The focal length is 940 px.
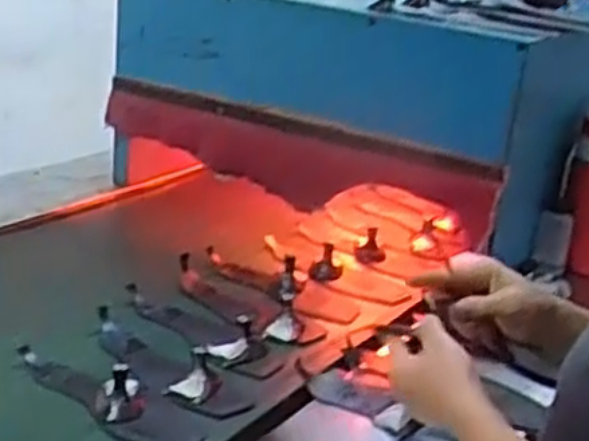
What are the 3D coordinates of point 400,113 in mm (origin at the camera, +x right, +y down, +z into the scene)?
(144, -146, 1284)

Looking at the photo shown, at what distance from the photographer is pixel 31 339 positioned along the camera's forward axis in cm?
104.3

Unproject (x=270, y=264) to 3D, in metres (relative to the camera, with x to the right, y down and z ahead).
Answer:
(-0.036, 0.065, 1.388)

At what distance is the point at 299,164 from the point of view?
1.402m

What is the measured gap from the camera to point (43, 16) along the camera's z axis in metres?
2.538

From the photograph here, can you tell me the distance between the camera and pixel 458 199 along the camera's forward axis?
125.8cm

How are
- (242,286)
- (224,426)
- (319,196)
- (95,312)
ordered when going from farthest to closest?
(319,196) > (242,286) > (95,312) > (224,426)

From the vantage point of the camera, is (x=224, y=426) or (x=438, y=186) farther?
(x=438, y=186)

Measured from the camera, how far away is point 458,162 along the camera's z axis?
1248 mm

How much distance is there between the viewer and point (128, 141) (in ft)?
5.030

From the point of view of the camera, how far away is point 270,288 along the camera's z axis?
1.246 m

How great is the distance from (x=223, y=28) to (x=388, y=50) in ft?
0.835

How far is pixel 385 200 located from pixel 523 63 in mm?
496

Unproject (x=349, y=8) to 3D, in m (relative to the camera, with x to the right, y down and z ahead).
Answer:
(0.075, -0.290, 1.290)

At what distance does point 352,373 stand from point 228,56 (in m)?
0.562

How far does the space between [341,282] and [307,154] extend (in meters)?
0.202

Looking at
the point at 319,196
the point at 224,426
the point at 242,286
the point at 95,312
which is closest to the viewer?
the point at 224,426

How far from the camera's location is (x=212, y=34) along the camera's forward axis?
1386 mm

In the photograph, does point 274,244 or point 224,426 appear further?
point 274,244

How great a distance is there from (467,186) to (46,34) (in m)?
1.646

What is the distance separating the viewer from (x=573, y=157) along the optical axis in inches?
53.94

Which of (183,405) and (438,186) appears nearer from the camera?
(183,405)

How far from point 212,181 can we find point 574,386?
31.54 inches
